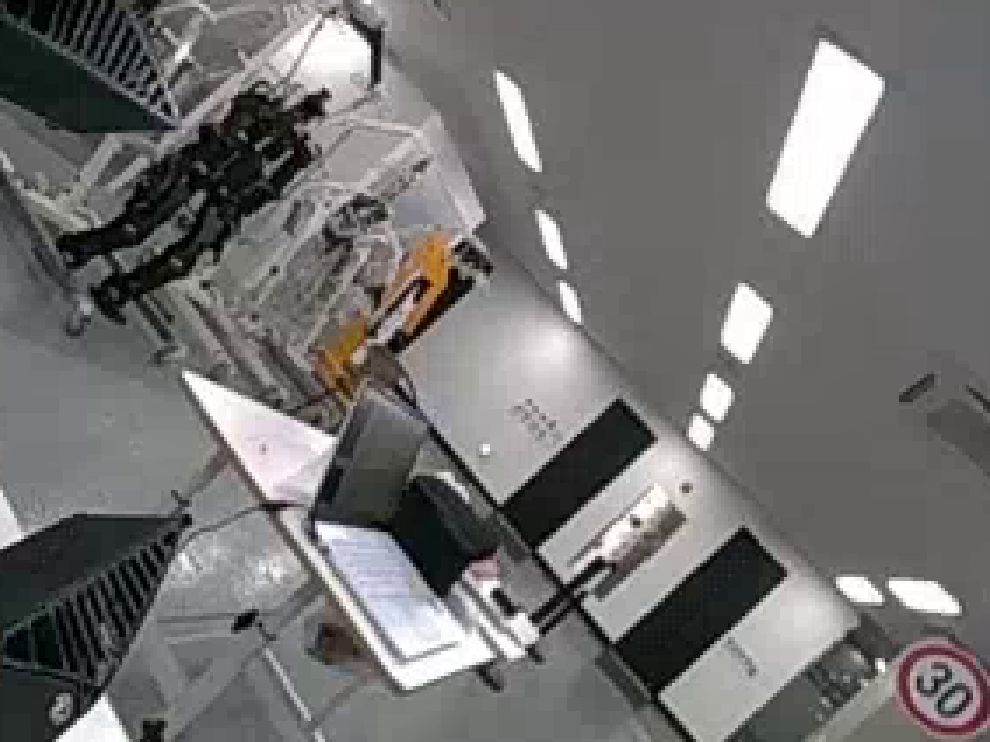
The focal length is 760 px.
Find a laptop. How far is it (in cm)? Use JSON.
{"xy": [383, 435], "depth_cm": 129.5}
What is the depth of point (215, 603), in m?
2.322
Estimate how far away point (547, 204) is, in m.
6.778
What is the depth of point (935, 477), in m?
4.456
